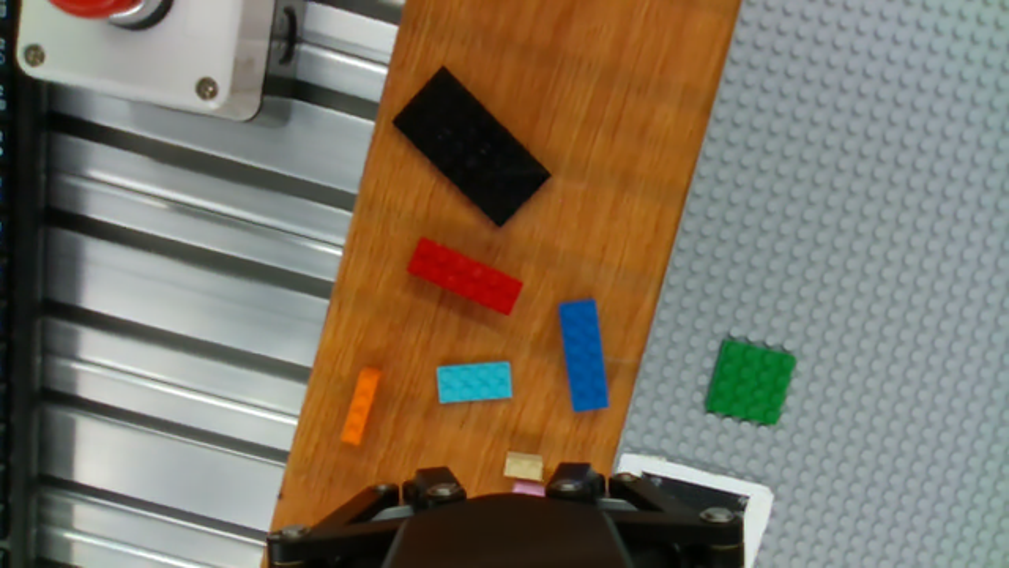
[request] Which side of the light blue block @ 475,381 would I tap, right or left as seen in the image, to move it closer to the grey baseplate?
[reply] left
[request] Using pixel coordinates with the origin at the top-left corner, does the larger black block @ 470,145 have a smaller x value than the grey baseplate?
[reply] yes
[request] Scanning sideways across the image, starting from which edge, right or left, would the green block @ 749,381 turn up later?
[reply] left
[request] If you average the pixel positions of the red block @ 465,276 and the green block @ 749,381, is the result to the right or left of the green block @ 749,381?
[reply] left
